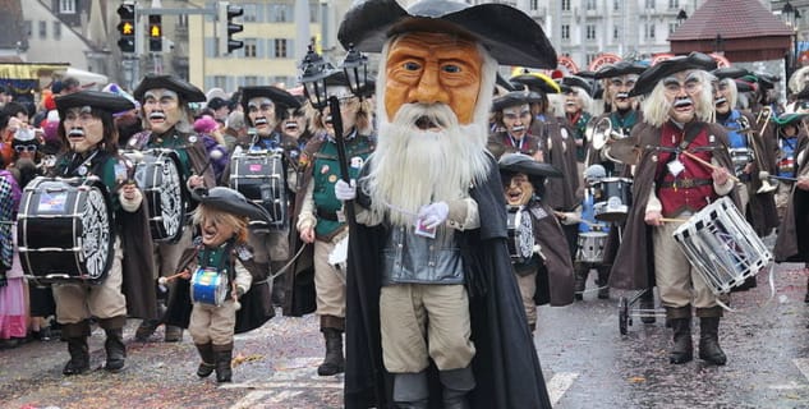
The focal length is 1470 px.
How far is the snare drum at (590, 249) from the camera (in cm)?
1414.8
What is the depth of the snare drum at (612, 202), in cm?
1110.2
